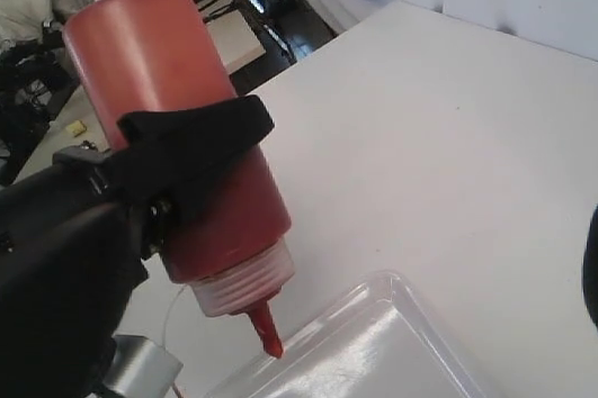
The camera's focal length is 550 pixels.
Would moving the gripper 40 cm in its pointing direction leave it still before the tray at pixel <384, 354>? Nope.
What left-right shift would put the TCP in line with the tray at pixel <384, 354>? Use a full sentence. To be in line with the tray at pixel <384, 354>, the fingertips should slide 2.5 cm to the right.
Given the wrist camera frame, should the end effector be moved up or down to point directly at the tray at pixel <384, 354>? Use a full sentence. In the camera picture, the jaws need to travel toward the tray at pixel <384, 354> by going down.
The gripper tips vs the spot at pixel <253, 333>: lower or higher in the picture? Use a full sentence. In the picture, the gripper tips appear higher than the spot at pixel <253, 333>.
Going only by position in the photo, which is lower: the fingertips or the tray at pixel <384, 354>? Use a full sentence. In the photo, the tray at pixel <384, 354> appears lower than the fingertips.
